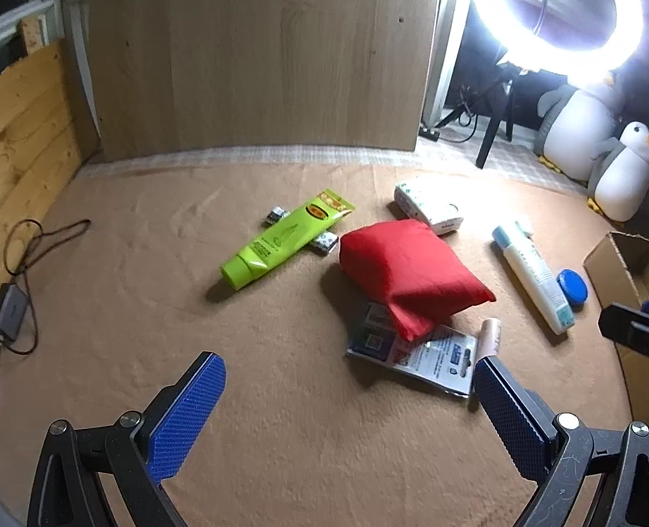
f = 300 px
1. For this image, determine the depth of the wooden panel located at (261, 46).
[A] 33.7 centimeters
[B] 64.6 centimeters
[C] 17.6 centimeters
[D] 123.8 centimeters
A
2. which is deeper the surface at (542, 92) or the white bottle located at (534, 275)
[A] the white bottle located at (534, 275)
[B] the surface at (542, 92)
B
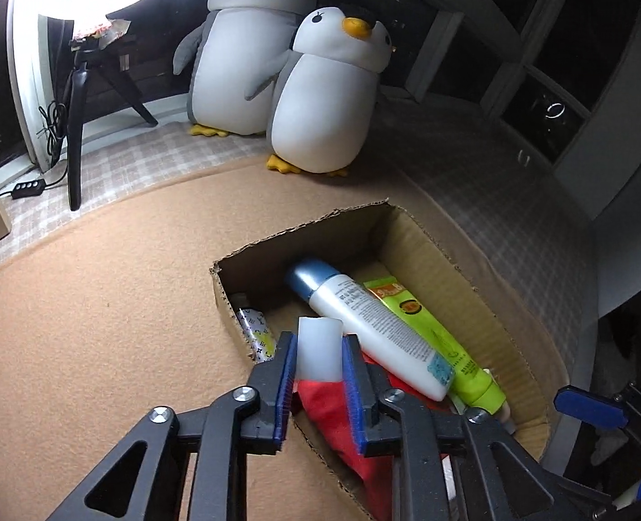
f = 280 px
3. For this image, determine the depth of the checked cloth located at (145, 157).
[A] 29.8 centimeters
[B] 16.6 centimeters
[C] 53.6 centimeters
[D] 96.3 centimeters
A
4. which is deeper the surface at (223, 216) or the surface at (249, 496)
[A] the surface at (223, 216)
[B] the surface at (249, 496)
A
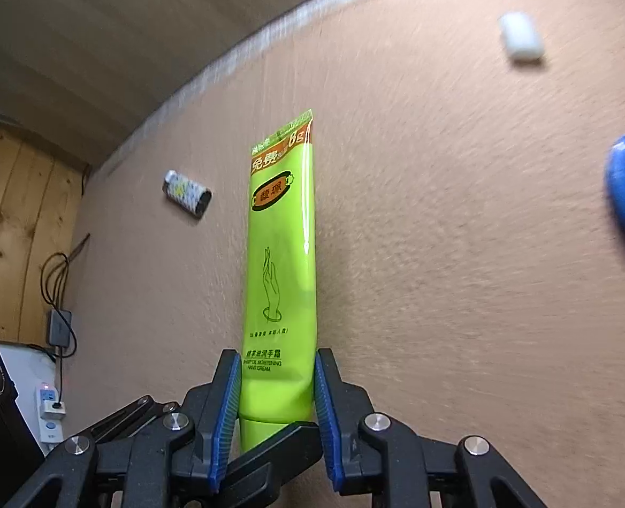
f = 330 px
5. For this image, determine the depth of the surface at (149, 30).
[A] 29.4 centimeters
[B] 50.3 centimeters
A
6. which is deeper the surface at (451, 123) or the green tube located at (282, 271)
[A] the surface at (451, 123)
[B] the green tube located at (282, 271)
A
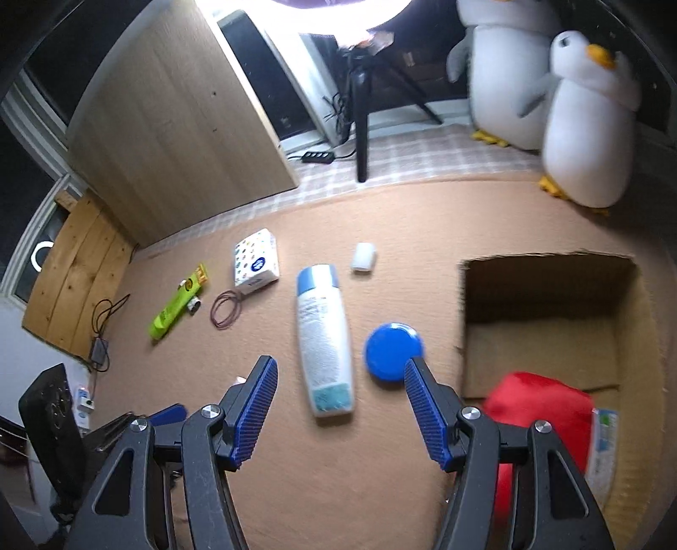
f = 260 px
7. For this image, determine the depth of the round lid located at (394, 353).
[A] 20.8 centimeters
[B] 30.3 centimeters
A
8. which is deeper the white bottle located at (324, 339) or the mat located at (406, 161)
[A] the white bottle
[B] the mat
B
